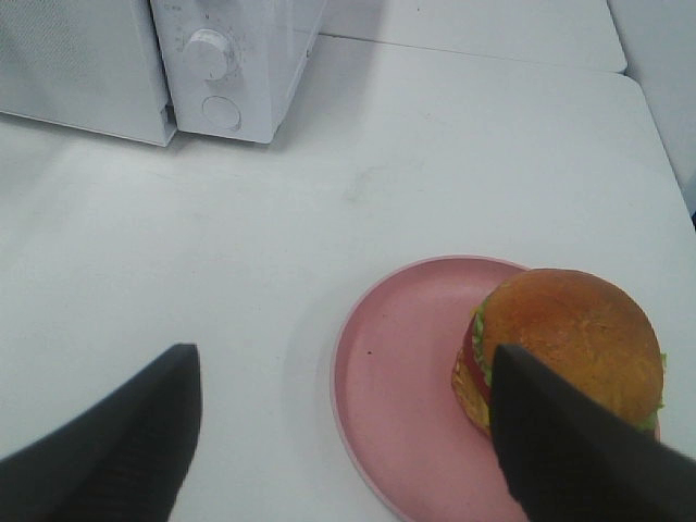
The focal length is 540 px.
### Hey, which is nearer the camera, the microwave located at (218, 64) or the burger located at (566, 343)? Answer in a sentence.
The nearer to the camera, of the microwave located at (218, 64) and the burger located at (566, 343), is the burger.

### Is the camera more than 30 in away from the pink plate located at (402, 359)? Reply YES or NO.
NO

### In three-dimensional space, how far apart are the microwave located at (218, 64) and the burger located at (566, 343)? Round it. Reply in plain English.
Straight-line distance, the microwave located at (218, 64) to the burger located at (566, 343): 34 cm.

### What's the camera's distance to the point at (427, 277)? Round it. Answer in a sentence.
The depth of the point at (427, 277) is 42 cm.

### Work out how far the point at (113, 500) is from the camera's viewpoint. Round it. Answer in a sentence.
In this image, the depth of the point at (113, 500) is roughly 8 cm.

